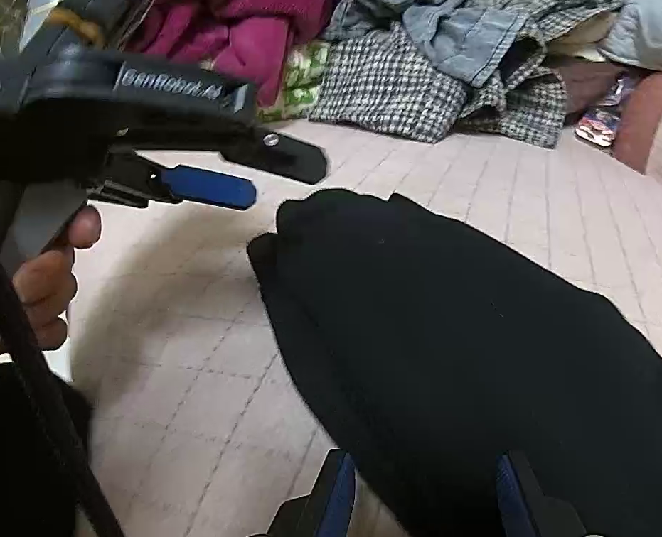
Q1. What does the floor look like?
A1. The floor is a pale, light-coloured surface with a pattern of grid-like lines.

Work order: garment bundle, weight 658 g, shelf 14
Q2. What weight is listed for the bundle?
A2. 658 g

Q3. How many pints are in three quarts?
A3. Six pints

Q4. In this picture, how far from the camera is the maroon garment at (247, 12)?
A4. approx. 489 mm

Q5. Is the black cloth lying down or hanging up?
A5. The black cloth is lying down on the floor.

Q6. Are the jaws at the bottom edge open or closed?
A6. The jaws at the bottom edge are open.

